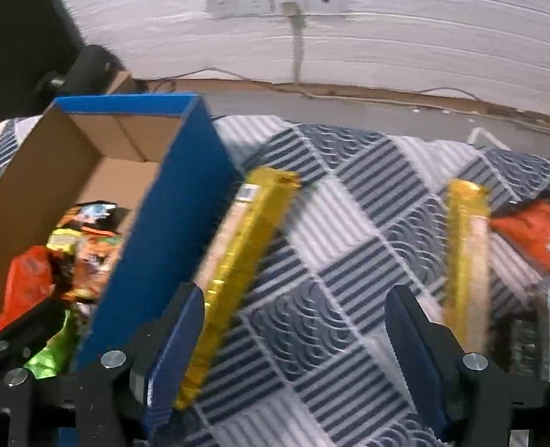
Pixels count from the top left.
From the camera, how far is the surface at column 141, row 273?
about 236 millimeters
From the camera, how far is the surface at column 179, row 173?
about 267 millimeters
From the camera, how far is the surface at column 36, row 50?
about 776 millimeters
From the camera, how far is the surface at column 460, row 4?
about 572 millimeters
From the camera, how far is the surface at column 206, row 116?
about 294 millimeters
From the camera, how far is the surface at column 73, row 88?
about 846 millimeters
